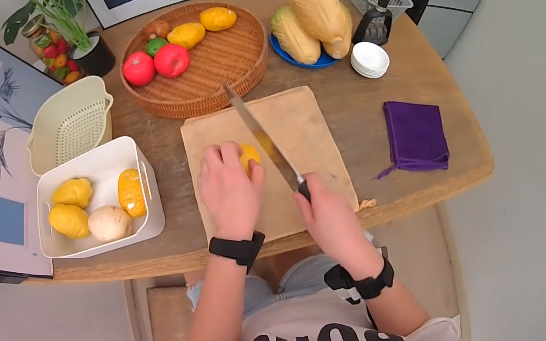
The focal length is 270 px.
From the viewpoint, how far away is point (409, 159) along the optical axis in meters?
0.490

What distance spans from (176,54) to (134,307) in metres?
1.122

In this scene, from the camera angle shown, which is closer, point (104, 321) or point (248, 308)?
point (248, 308)

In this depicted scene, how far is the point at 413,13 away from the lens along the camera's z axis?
647mm

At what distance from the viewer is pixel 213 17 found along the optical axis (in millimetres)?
560

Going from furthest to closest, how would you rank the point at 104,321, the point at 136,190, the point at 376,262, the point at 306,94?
the point at 104,321 → the point at 306,94 → the point at 136,190 → the point at 376,262

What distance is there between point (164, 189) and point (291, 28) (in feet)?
1.386

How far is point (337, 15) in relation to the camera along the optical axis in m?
0.451

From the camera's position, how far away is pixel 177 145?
504mm

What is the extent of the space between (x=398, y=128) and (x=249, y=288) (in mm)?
440

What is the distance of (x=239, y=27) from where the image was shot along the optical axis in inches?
24.30

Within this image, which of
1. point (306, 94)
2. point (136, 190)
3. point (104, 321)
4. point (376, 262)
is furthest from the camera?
point (104, 321)

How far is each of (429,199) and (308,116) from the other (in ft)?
0.980

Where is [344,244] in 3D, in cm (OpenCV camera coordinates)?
(9.3, 9.4, 32.4)

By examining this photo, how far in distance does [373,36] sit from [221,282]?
63.6 centimetres

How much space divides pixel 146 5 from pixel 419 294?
5.429ft

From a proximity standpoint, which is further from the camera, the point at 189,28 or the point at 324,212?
the point at 189,28

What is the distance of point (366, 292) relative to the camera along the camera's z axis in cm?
32.3

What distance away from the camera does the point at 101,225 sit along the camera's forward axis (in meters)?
0.364

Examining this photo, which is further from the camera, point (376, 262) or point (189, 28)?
point (189, 28)

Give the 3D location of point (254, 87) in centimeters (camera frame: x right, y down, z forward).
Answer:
(-3.7, -17.7, 55.2)

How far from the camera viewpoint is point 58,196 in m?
0.379

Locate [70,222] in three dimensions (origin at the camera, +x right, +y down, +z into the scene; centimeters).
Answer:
(-35.6, 9.6, 37.0)
